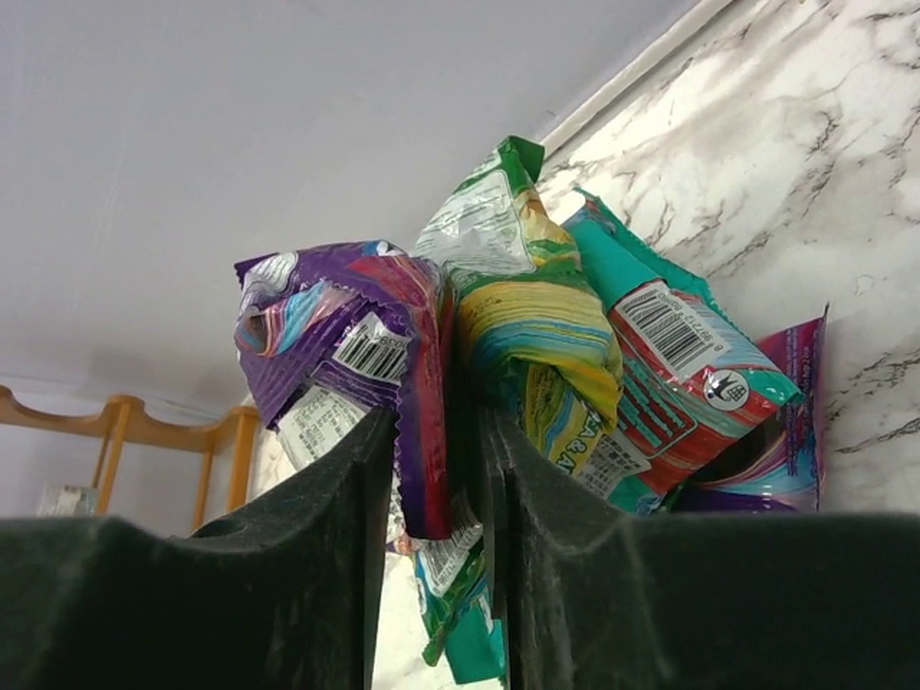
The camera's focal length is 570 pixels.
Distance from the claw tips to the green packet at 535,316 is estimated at 37 millimeters.
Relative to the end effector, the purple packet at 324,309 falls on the left.
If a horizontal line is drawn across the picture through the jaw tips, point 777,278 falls above it.
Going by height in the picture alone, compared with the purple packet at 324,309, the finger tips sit lower.
